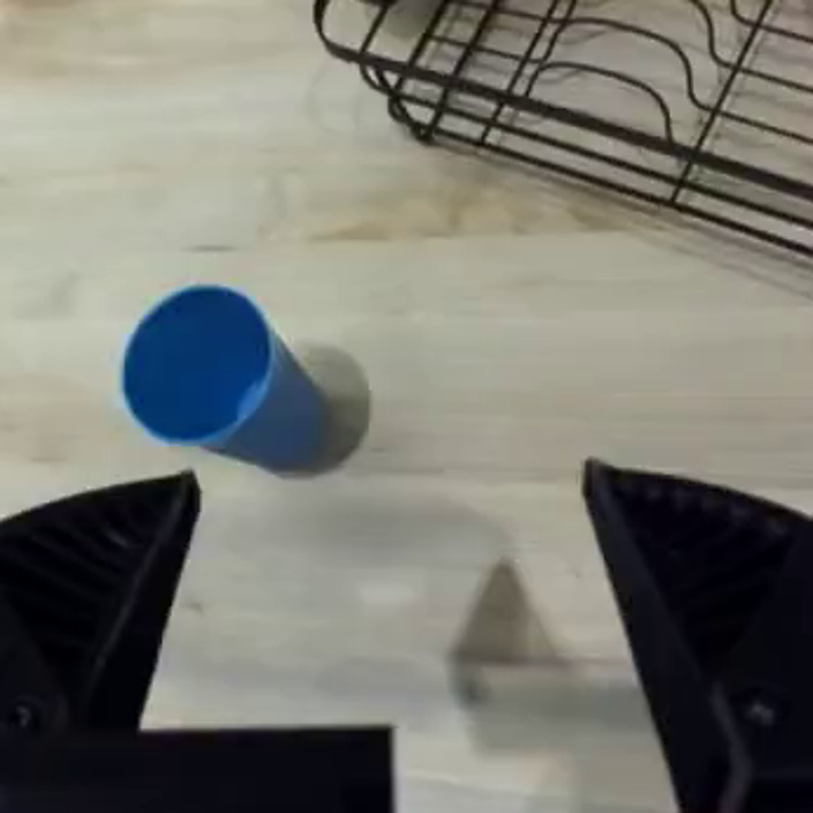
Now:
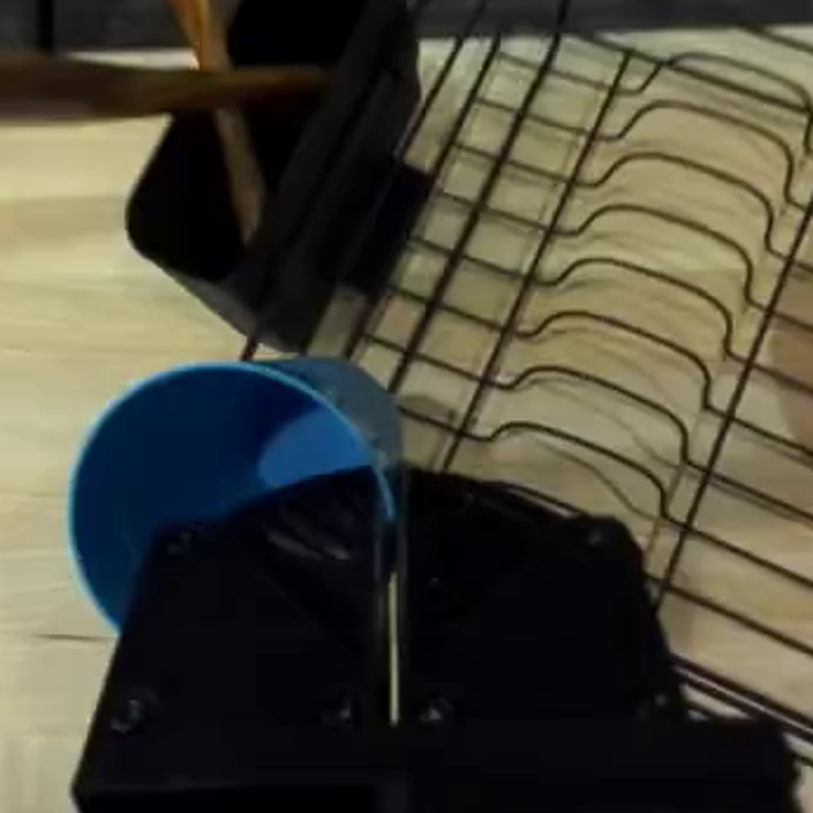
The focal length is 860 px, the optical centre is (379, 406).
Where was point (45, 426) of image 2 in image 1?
[201, 99]
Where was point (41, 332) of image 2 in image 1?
[200, 35]
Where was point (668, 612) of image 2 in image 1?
[701, 184]
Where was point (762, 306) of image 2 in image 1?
out of view
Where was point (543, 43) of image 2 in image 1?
out of view
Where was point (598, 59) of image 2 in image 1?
out of view
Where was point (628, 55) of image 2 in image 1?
out of view
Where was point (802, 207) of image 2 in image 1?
out of view
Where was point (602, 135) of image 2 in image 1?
out of view
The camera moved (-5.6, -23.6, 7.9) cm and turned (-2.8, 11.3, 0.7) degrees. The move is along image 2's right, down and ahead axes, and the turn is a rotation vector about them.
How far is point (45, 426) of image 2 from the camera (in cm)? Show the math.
Same point in image 1: (201, 99)
Lens distortion: small
With the camera's turn undone = (201, 99) rotated by (2.8, -11.3, -0.7) degrees = (4, 32)
Disparity in y = 32 - 426 = -394 px
Pixels from centre = 32 - 406 = -374 px
Depth = (focal length · move down - pixels from centre · move ahead) / disparity = (860 · (-23.6) - (-374) · 7.9) / (-394) = (-20296 - (-2954.6)) / (-394) = -17341.4 / (-394) = 44.0 cm
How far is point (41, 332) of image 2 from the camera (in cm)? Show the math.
Same point in image 1: (200, 35)
Lens distortion: small
With the camera's turn undone = (200, 35) rotated by (2.8, -11.3, -0.7) degrees = (1, -39)
Disparity in y = -39 - 332 = -371 px
Pixels from centre = -39 - 406 = -445 px
Depth = (focal length · move down - pixels from centre · move ahead) / disparity = (860 · (-23.6) - (-445) · 7.9) / (-371) = (-20296 - (-3515.5)) / (-371) = -16780.5 / (-371) = 45.2 cm
